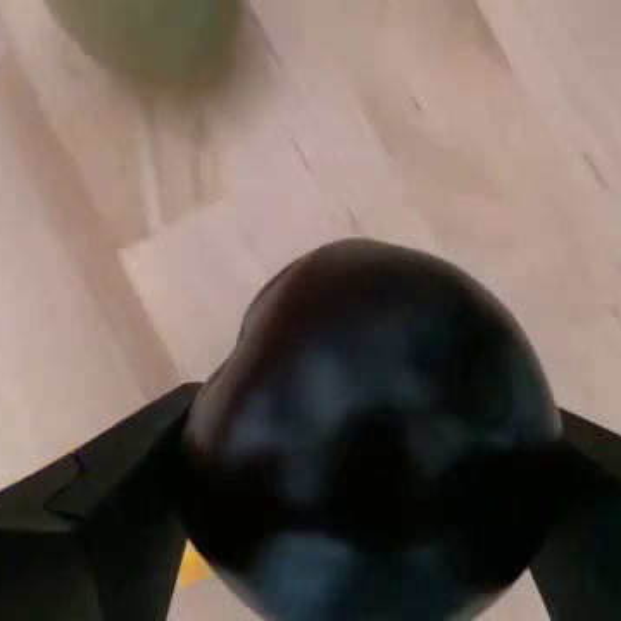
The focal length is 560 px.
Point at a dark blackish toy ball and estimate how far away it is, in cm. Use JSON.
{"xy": [373, 430], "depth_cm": 6.9}
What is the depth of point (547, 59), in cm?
17.4
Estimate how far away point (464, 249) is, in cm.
17.6
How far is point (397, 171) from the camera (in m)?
0.177
